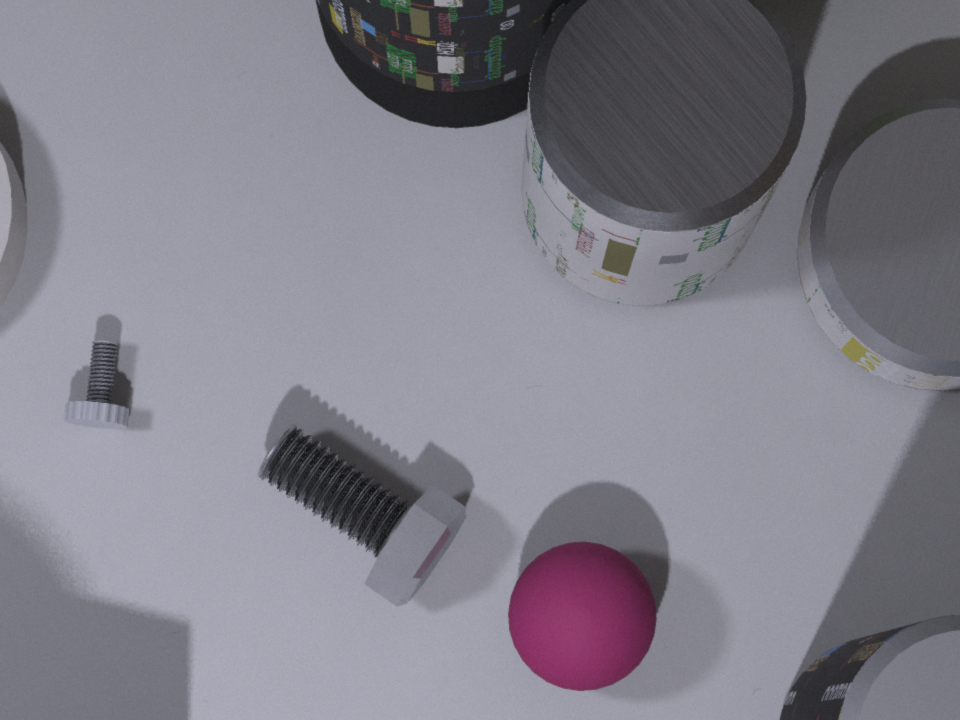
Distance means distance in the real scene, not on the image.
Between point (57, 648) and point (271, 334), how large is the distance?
115 millimetres

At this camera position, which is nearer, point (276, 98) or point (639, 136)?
point (639, 136)

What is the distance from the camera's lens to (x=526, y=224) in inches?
27.34

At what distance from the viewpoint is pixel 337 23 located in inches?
25.47

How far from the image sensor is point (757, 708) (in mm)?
669

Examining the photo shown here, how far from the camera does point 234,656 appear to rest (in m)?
0.67

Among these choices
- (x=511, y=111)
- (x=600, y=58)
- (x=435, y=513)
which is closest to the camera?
(x=600, y=58)

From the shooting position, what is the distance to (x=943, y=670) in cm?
55.0

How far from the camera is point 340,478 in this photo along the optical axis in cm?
65.9

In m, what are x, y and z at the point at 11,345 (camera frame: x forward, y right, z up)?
(0.688, -0.145, 0.004)

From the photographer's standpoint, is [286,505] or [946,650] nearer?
[946,650]

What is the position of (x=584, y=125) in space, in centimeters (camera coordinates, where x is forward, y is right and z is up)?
(58.6, 2.8, 6.2)

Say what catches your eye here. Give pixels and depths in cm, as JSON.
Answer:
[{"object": "can", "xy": [657, 141], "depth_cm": 58.5}, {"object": "bolt", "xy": [367, 513], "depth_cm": 65.6}]

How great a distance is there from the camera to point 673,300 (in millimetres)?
684

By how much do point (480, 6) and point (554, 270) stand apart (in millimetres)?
127

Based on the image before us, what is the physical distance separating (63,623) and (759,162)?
0.26 metres

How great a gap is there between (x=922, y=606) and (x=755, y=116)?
176 millimetres

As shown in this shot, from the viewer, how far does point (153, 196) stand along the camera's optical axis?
0.70 meters
